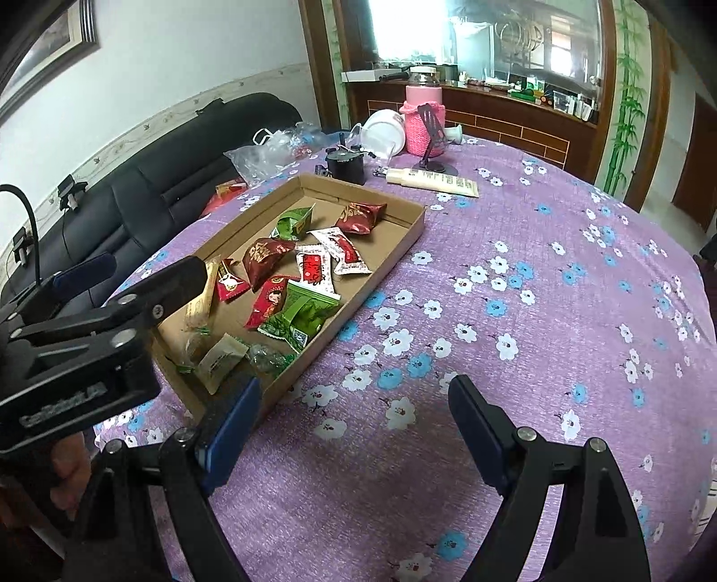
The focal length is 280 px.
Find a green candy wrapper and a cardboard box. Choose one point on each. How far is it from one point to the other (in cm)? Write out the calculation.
Green candy wrapper: pixel (307, 308), depth: about 22.7 cm
Cardboard box: pixel (384, 239), depth: about 31.4 cm
Gap in the image plane: about 10.8 cm
Depth gap = 31.4 - 22.7 = 8.7 cm
Straight-line distance = sqrt(gap in the image plane^2 + depth gap^2) = sqrt(10.8^2 + 8.7^2) = 13.9 cm
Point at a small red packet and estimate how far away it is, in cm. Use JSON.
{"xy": [230, 285], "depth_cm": 28.1}
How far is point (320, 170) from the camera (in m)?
0.410
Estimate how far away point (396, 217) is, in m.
0.322
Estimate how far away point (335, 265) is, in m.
0.291
